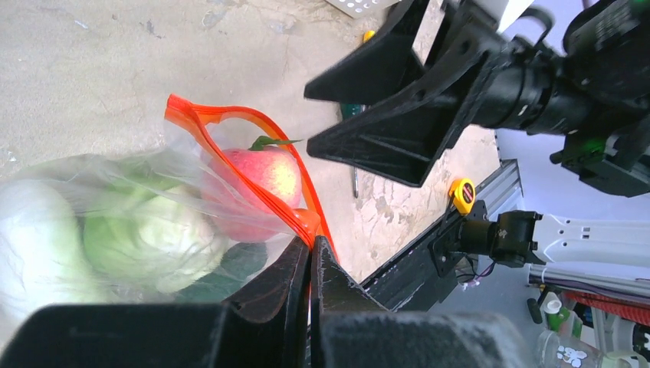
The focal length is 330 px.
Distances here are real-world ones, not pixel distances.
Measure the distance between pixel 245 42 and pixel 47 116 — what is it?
0.653 feet

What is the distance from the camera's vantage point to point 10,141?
9.74 inches

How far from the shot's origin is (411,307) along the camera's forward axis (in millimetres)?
534

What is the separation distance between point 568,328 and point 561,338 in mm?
98

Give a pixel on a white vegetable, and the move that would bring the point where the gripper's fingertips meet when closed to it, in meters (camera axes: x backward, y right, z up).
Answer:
(31, 238), offset (-0.073, -0.194, -0.012)

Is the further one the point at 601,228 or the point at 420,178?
the point at 601,228

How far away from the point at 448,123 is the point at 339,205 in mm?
270

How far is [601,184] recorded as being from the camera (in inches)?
9.72

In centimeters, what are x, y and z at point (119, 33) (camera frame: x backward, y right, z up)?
(-29.2, -18.7, 13.6)

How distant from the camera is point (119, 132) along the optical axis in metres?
0.29

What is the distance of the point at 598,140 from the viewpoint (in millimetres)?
227

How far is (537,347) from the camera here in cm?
84.3

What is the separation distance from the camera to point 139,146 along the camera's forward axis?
0.30m

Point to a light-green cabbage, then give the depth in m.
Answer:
(153, 234), 0.213 m

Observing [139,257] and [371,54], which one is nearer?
[139,257]

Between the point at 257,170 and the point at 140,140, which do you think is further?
the point at 140,140

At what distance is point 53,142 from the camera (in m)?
0.26

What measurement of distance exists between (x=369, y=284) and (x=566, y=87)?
13.96 inches

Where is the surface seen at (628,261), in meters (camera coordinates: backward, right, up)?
(-0.406, 0.372, -0.094)
